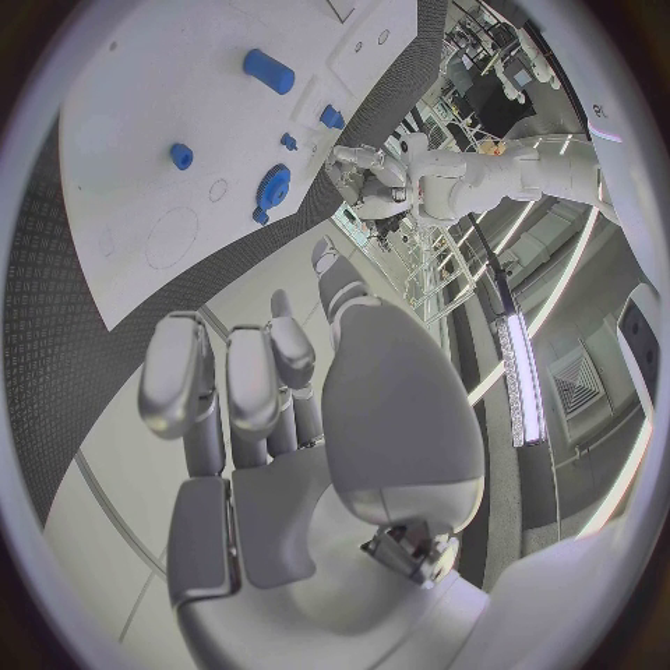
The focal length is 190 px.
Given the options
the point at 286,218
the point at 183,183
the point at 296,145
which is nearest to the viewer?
the point at 183,183

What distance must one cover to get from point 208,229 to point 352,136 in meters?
0.34

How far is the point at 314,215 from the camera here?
55.9 centimetres

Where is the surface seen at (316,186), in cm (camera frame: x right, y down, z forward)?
(-2.9, -27.8, 38.9)

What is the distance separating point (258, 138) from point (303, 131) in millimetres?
80

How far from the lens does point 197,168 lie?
119 mm

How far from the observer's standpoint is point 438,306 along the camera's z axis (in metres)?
2.76

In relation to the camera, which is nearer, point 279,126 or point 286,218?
point 279,126

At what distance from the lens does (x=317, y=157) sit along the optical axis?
0.926 ft

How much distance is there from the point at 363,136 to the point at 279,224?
27.5 cm

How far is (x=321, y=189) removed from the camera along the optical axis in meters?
0.43

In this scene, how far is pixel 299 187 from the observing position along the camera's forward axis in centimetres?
32.4

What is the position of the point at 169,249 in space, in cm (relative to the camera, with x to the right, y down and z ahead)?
(-17.2, -7.4, 15.3)

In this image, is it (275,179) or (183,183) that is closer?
(183,183)

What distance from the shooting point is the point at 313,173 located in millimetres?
323

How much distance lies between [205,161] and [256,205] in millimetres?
135

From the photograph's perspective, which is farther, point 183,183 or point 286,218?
point 286,218

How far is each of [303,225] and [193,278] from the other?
389 millimetres

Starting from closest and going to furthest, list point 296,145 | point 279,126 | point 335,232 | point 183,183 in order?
point 183,183
point 279,126
point 296,145
point 335,232

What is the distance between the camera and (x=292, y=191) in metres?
0.31

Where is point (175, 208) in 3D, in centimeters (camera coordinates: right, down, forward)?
(-14.4, -9.5, 12.7)

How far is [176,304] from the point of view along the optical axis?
0.23m

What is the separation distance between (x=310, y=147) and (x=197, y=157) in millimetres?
194
